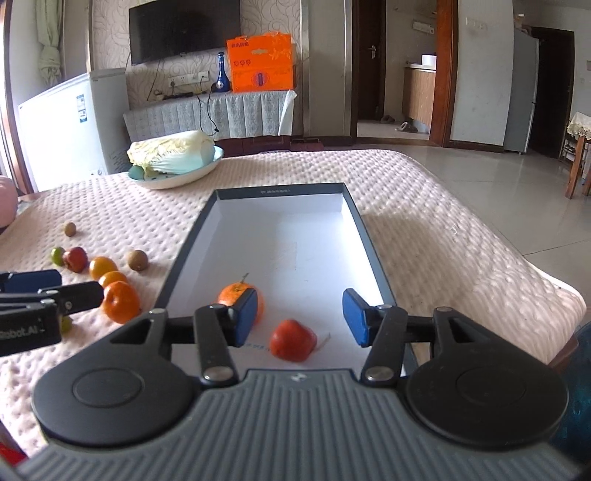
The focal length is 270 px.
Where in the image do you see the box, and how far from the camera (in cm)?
[192,237], 26.4 cm

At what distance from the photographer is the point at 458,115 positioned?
2139mm

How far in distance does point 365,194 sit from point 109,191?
0.50m

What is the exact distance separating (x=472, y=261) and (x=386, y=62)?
11.307 feet

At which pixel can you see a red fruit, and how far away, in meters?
(293, 340), 0.169 meters

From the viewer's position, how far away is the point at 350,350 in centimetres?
19.1

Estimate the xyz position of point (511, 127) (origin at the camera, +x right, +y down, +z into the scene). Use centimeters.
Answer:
(234.9, -111.6, 222.9)

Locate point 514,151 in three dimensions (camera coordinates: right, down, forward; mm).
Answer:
(2553, -902, 2429)

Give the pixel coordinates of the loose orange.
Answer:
(120, 302)

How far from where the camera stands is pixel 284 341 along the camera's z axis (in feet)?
0.55

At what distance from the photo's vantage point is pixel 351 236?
0.30 m

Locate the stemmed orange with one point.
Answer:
(236, 292)

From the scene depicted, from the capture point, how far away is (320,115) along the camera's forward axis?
2.05 m

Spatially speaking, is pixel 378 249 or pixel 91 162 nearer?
pixel 378 249

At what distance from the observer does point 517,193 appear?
156.0 cm

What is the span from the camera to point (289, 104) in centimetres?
160.5

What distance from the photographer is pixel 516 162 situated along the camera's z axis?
2.19 m

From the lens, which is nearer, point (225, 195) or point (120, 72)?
point (225, 195)

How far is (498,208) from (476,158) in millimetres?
1008

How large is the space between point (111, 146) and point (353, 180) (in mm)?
1835

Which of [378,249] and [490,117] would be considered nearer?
[378,249]
